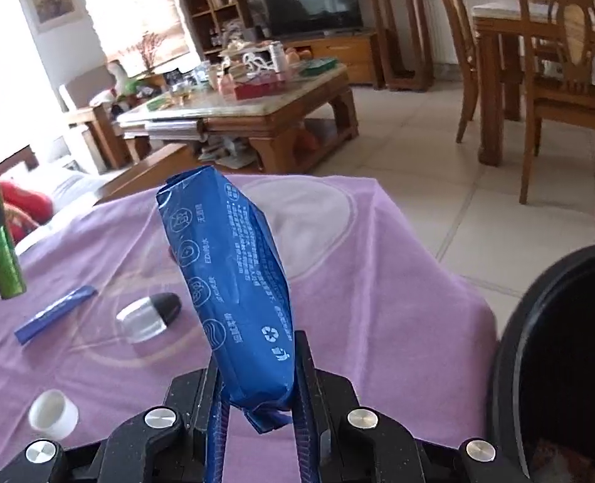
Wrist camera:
Between the spot at <41, 51> and the spot at <558, 96>, the nearer to the camera turns out to be the spot at <558, 96>.
The picture puts the spot at <365, 50> at a depth of 2.98 meters.
The spot at <118, 170> is at a depth of 2.86 meters.
Of the spot at <528, 366> and the spot at <365, 130>, the camera is closer to the spot at <528, 366>.
The depth of the spot at <200, 5> is 3.79 meters.
Taking depth into account, the spot at <365, 50> and the spot at <365, 130> are 1.05 meters apart.
The estimated distance from the spot at <558, 96> to the spot at <528, 366> is 1.50 meters.
